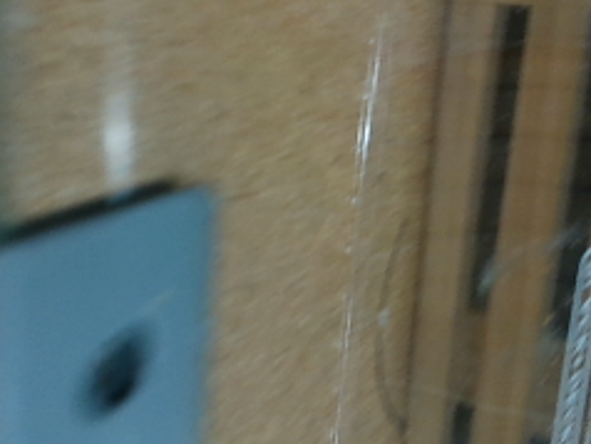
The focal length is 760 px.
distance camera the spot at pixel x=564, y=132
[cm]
roughly 20.2 centimetres
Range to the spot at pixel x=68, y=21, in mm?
roughly 125 millimetres
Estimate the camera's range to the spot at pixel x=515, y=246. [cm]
roughly 21.8 centimetres
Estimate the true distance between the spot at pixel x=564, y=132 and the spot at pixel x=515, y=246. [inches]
roughly 1.4 inches
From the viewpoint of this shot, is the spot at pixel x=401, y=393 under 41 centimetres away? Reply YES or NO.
YES
